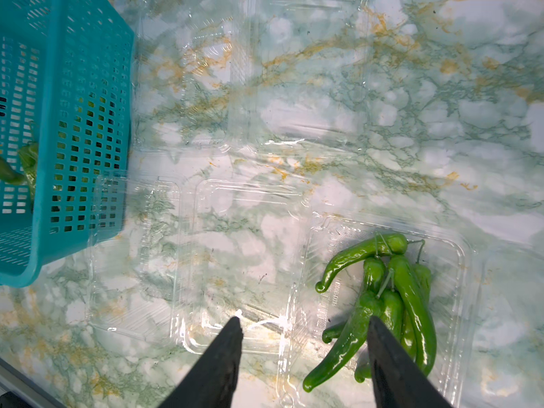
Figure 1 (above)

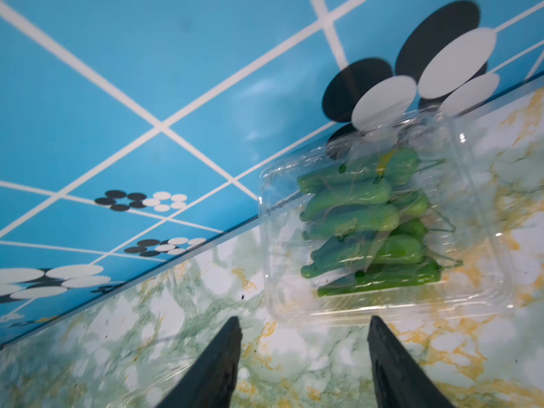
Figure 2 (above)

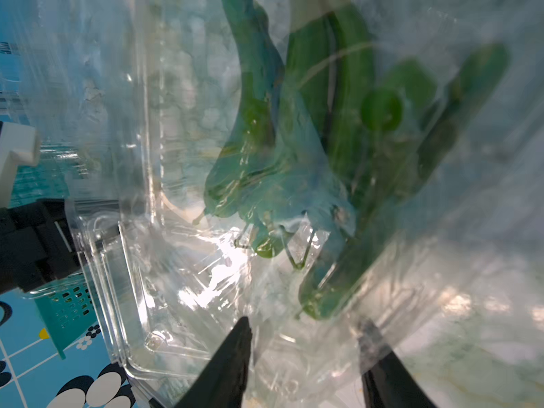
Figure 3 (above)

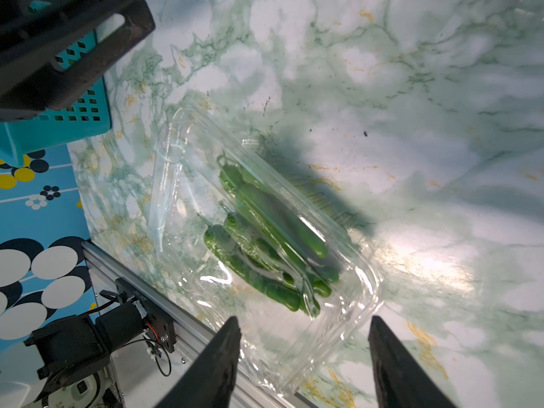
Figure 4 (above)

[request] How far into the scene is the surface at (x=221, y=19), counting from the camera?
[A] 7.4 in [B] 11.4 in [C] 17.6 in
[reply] A
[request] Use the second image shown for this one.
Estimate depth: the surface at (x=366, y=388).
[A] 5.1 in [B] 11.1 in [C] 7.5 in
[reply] C
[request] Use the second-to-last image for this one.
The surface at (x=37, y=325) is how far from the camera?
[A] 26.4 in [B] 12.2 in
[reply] A
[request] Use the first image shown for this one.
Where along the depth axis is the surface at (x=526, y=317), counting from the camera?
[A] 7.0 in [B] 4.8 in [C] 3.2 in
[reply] A
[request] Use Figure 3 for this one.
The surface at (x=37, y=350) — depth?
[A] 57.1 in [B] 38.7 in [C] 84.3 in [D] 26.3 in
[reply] D
